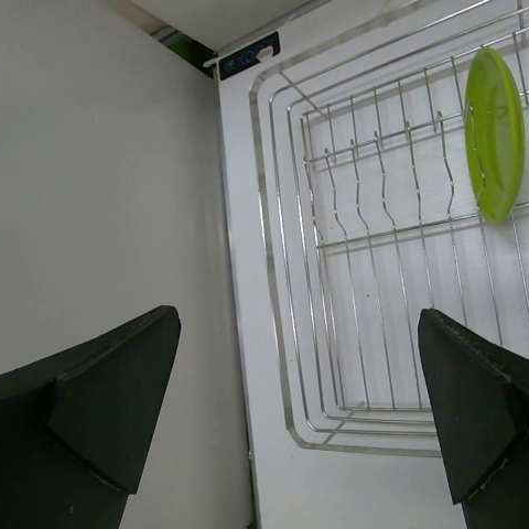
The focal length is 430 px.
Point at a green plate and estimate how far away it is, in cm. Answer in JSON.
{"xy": [504, 170], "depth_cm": 35.5}
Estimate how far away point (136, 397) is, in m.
0.12
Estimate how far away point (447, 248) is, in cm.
47.0
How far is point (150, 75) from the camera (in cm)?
58.4
